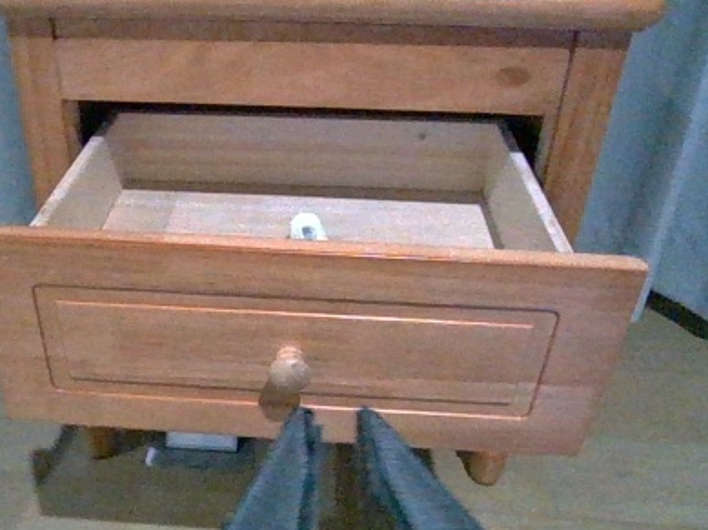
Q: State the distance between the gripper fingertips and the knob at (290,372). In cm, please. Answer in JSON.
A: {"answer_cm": 31.4}
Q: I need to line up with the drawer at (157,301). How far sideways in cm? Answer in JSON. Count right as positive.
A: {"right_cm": -6.9}
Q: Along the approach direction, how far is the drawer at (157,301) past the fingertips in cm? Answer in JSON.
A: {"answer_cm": 27.7}
